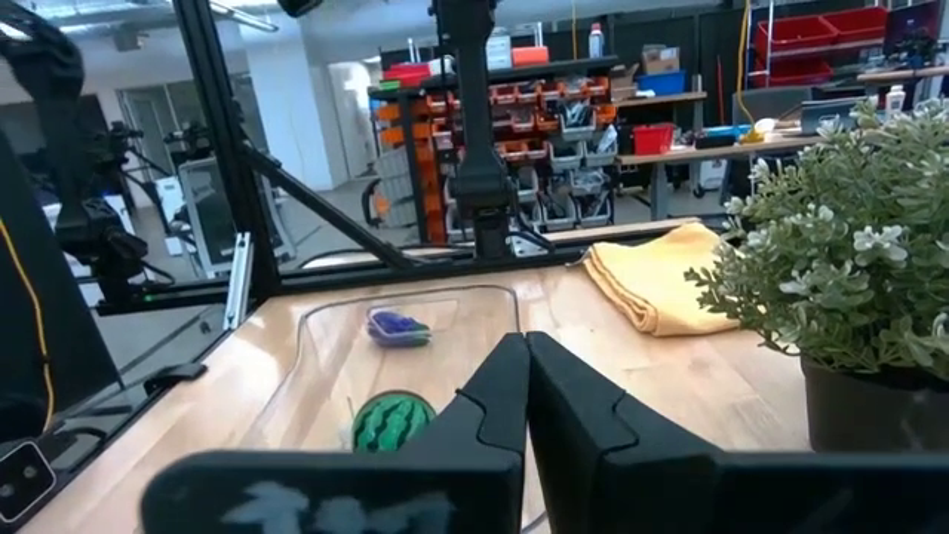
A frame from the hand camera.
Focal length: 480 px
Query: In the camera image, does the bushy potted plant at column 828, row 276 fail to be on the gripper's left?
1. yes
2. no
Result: 1
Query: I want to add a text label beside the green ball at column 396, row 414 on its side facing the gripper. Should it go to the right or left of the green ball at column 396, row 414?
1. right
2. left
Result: 1
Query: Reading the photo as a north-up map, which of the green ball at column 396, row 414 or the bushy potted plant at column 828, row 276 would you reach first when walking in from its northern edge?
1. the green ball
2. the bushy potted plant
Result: 2
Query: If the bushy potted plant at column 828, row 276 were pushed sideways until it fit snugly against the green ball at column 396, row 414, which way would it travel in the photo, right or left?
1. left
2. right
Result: 1
